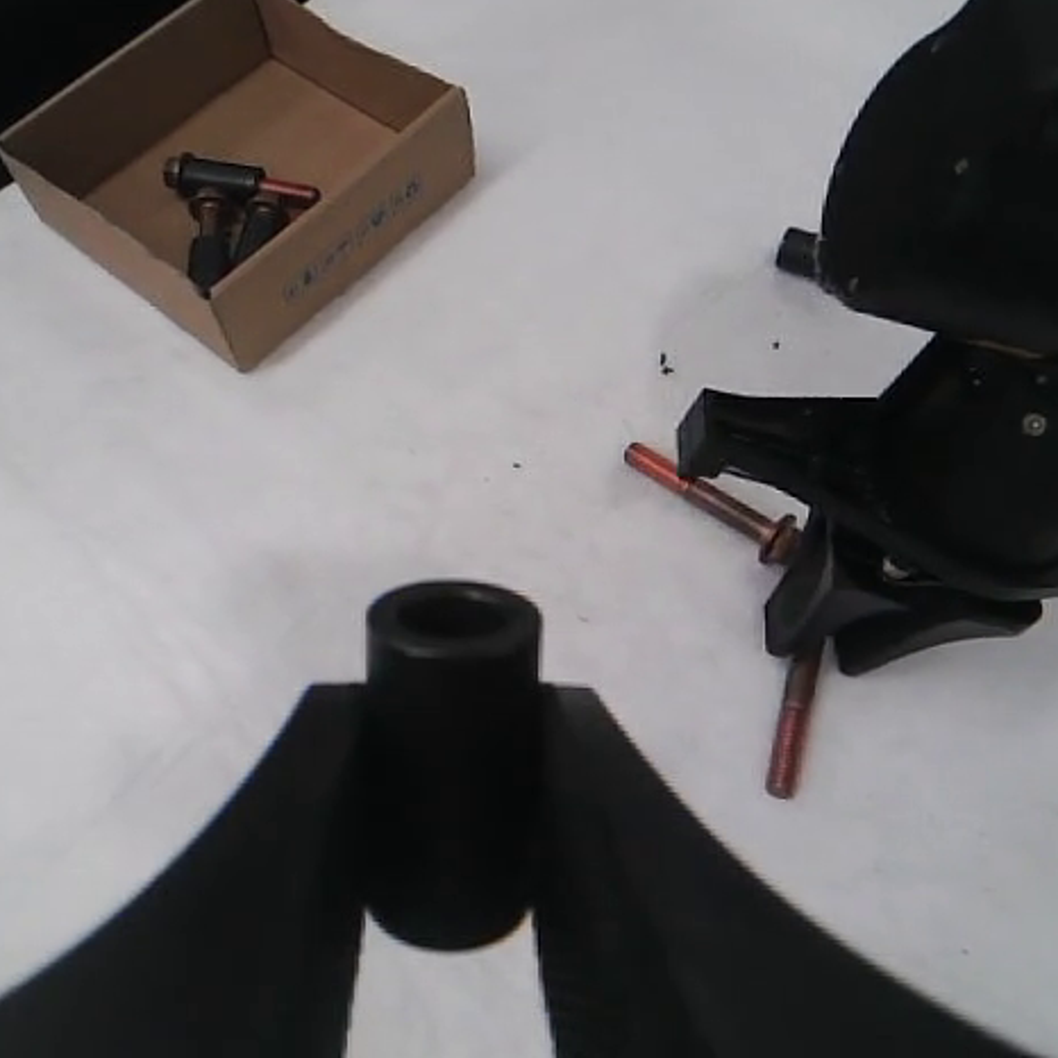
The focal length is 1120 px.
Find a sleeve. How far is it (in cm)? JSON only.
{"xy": [455, 809], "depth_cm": 10.5}
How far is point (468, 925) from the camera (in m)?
0.109
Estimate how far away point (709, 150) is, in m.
0.521
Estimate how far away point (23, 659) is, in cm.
41.7
